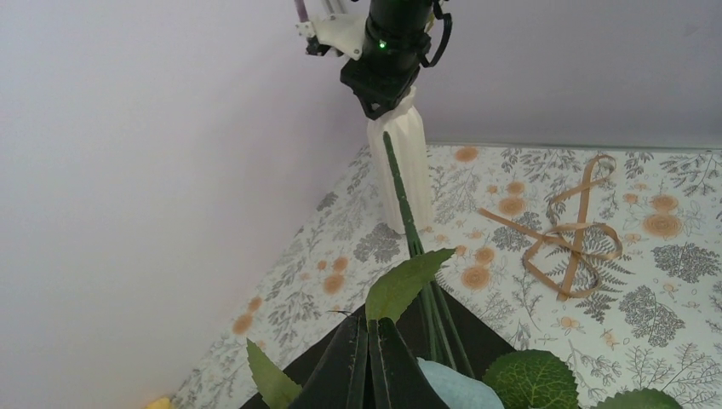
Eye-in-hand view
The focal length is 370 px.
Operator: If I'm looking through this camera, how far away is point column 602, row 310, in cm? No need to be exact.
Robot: About 44cm
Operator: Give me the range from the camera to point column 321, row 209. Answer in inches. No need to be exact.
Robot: About 31in
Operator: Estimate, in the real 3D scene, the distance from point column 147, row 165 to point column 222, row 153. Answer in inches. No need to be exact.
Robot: About 5in
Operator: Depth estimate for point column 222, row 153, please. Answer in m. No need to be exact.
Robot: About 0.62m
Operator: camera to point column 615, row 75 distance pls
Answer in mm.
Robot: About 593mm
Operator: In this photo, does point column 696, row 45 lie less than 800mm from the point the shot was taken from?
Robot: Yes
